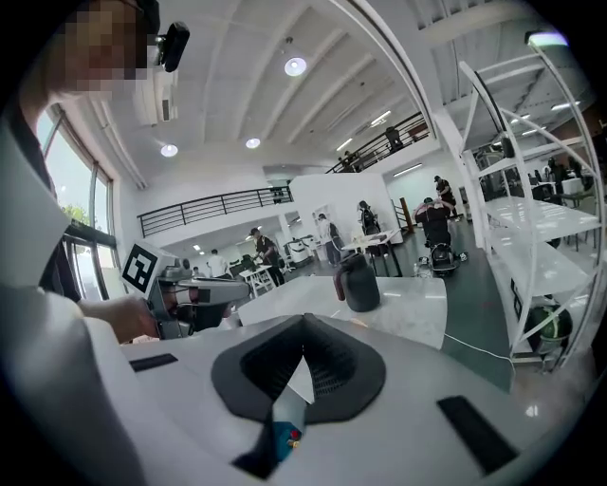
The camera is separated from point [321, 112] by 4.76 metres.
Measured from the camera, point [416, 263] sits behind point [177, 271] by 1.96 metres.
Between point [325, 144] and point [266, 203], the more distant from the lens is point [325, 144].
Point [185, 311] has a depth from the camera of 0.17 metres.
The image puts point [394, 189] at a depth of 4.74 metres.
